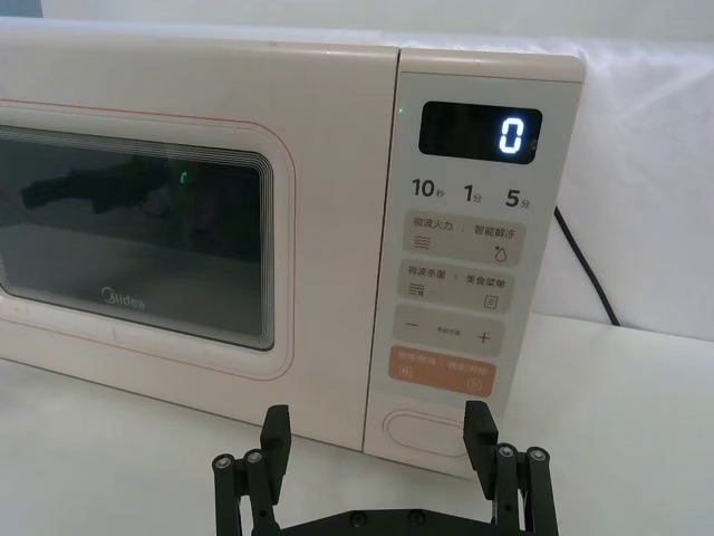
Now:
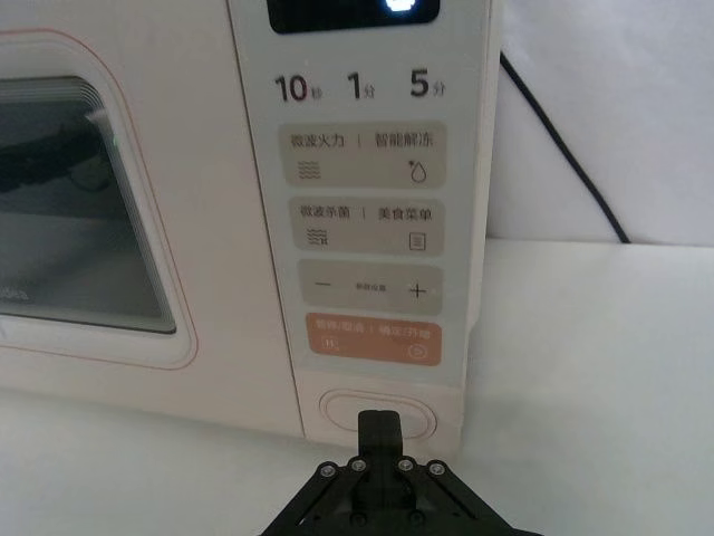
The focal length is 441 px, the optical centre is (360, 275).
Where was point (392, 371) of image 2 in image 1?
[450, 398]
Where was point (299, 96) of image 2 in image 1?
[427, 193]
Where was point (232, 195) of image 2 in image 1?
[357, 251]
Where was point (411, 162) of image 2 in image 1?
[497, 247]
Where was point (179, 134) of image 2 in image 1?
[329, 204]
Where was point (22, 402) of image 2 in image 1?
[104, 397]
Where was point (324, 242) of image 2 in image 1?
[420, 294]
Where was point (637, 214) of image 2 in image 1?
[628, 302]
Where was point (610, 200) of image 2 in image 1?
[607, 287]
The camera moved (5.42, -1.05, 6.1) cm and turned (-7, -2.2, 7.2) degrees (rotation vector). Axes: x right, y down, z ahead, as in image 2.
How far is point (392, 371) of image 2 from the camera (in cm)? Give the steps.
In image 1: (450, 398)
Lens distortion: small
Without the rotation = (450, 398) rotated by (7, 2.2, -7.2) degrees = (477, 330)
Disparity in x = 477 - 392 = 85 px
Pixels from centre = 477 - 360 = 117 px
Depth = (focal length × move right - pixels from centre × move ahead) / disparity = (441 × 5.42 - 117 × 6.1) / 85 = (2390.22 - 713.7) / 85 = 1676.52 / 85 = 19.7 cm
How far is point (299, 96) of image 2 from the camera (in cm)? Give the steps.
In image 1: (427, 193)
Lens distortion: small
Without the rotation = (427, 193) rotated by (7, 2.2, -7.2) degrees = (432, 126)
Disparity in x = 432 - 299 = 133 px
Pixels from centre = 432 - 360 = 72 px
Depth = (focal length × move right - pixels from centre × move ahead) / disparity = (441 × 5.42 - 72 × 6.1) / 133 = (2390.22 - 439.2) / 133 = 1951.02 / 133 = 14.7 cm
